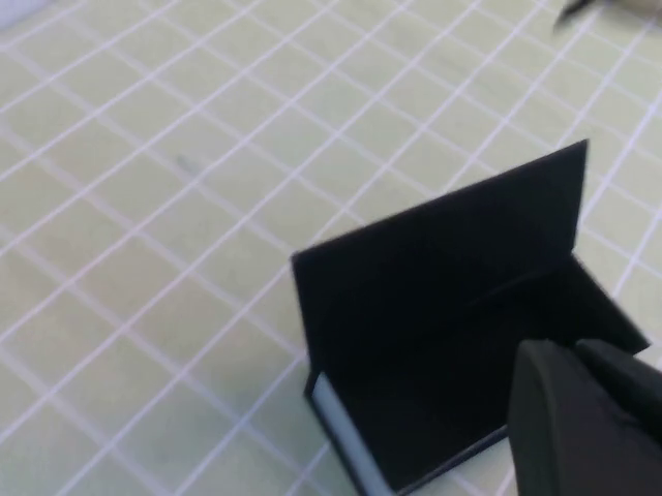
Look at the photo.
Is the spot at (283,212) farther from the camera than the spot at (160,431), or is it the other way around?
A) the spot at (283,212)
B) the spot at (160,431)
A) the spot at (283,212)
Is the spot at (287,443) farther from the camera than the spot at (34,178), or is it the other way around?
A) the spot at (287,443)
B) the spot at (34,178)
B) the spot at (34,178)
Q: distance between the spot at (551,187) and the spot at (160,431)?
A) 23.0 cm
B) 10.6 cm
A) 23.0 cm
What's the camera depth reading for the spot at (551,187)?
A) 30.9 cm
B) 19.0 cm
A) 30.9 cm
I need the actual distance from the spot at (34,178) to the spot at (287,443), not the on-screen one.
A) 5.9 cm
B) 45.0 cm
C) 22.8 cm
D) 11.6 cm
C) 22.8 cm
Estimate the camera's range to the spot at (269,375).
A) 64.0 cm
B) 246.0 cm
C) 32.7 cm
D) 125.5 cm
C) 32.7 cm
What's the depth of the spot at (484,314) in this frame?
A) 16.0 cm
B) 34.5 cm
B) 34.5 cm
